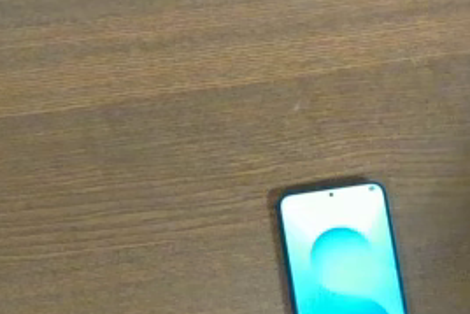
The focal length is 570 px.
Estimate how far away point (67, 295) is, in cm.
39.9
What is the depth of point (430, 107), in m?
0.417
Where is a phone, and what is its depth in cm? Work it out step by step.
Position in the image: (337, 228)
Opposite edges: (294, 311), (403, 292)
Apparent size = sqrt((403 - 294)^2 + (311 - 292)^2) = 111 px
True size ≈ 7.6 cm
Distance = focal length * true size / apparent size = 570 * 7.6 / 111 = 39.0 cm
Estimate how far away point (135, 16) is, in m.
0.425
